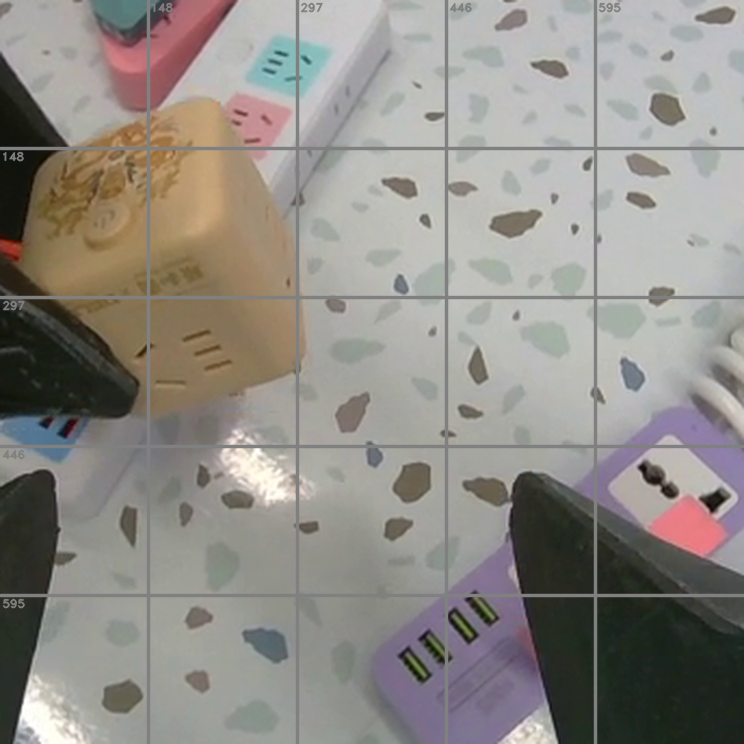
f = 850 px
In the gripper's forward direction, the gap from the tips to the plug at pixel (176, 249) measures 6.4 centimeters.
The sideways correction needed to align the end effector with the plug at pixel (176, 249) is 2.4 centimeters to the left.
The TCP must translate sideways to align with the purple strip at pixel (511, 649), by 7.8 centimeters to the right.
